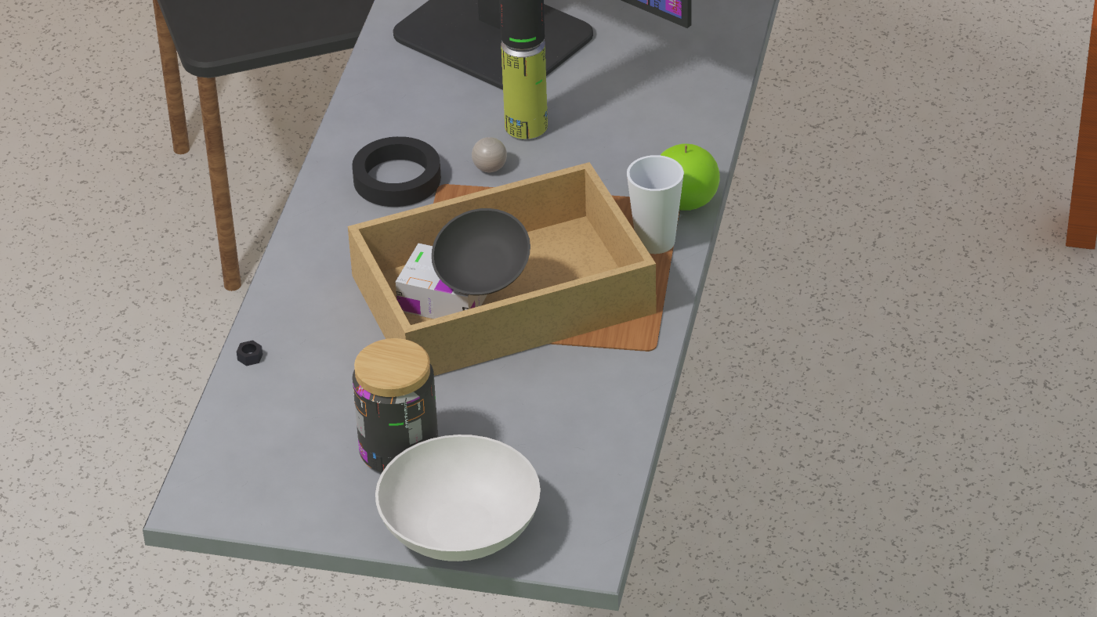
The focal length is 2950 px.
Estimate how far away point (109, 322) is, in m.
4.742
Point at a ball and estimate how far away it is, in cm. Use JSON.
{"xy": [489, 154], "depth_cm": 354.9}
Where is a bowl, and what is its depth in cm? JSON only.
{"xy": [457, 496], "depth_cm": 315.6}
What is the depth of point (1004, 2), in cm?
533.7
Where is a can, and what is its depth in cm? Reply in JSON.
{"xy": [524, 92], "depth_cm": 357.1}
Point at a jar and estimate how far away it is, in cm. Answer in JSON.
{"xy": [392, 400], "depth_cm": 311.3}
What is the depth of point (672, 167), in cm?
342.3
